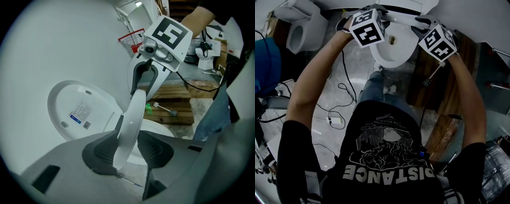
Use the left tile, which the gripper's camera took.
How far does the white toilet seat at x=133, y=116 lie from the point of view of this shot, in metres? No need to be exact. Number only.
0.09
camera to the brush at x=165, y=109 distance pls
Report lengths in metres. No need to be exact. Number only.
0.82
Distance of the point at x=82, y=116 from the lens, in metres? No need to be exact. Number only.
0.34
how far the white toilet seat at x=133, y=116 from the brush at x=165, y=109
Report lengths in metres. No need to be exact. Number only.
0.92
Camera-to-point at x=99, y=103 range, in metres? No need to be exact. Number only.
0.45
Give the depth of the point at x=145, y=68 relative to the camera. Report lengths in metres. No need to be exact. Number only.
0.16
